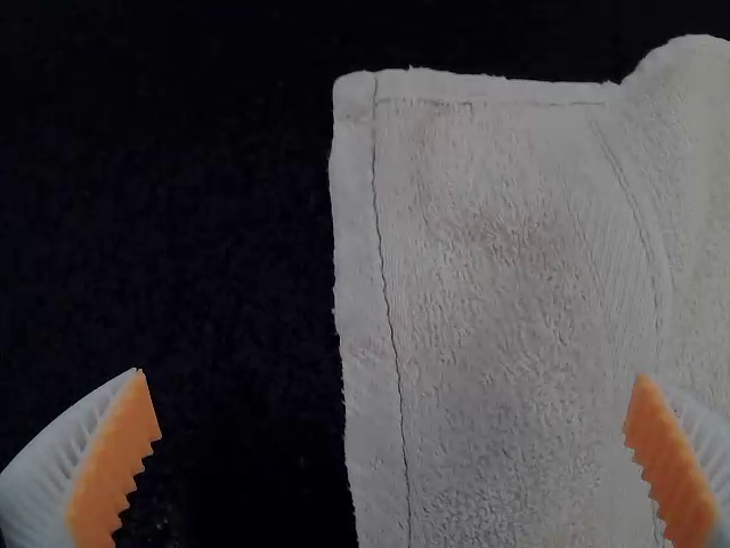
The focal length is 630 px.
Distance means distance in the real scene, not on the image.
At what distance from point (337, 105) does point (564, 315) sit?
0.283ft

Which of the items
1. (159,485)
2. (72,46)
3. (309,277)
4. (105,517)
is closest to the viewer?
(105,517)

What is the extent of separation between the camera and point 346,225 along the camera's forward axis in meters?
0.162

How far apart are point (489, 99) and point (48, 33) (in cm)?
16.6

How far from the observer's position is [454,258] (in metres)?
0.161

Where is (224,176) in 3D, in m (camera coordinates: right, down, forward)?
(-0.048, -0.030, 0.166)

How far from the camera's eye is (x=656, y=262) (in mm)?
160

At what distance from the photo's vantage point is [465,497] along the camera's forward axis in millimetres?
139

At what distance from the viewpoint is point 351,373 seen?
15.0 cm

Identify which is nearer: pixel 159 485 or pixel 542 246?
pixel 159 485

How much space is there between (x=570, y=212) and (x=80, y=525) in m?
0.142

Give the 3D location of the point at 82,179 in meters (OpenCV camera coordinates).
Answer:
(-0.094, -0.032, 0.164)

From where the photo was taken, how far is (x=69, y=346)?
0.484ft

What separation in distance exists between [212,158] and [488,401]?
0.327ft

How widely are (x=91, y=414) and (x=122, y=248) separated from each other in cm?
6.7

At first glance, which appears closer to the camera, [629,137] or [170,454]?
[170,454]

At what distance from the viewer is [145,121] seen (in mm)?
171

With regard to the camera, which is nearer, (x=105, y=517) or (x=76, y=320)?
(x=105, y=517)

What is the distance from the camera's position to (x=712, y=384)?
0.501 feet

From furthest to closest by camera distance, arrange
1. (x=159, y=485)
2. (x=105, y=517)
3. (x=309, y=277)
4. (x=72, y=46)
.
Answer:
(x=72, y=46), (x=309, y=277), (x=159, y=485), (x=105, y=517)

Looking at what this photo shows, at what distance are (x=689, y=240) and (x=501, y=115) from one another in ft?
0.217

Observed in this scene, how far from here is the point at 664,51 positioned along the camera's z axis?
0.595 ft

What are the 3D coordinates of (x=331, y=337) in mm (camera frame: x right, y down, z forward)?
(-16, 13, 154)
